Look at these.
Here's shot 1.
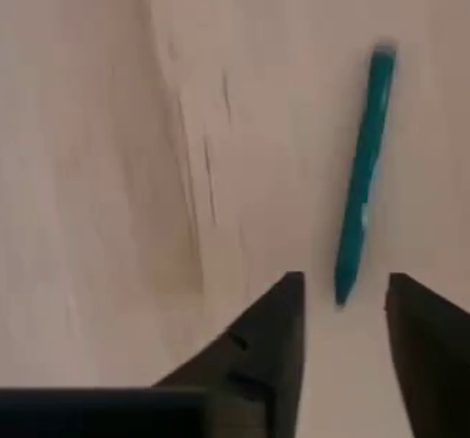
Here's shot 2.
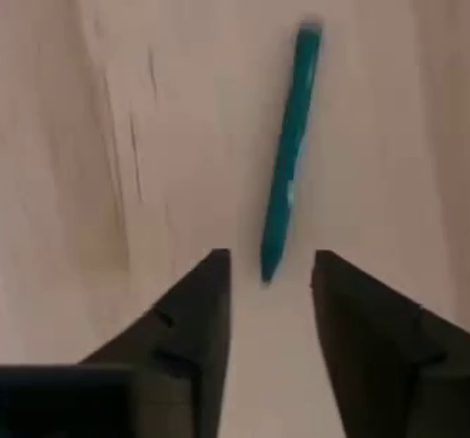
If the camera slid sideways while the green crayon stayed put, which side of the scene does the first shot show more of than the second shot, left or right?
left

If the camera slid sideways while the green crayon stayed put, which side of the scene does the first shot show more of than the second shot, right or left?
left

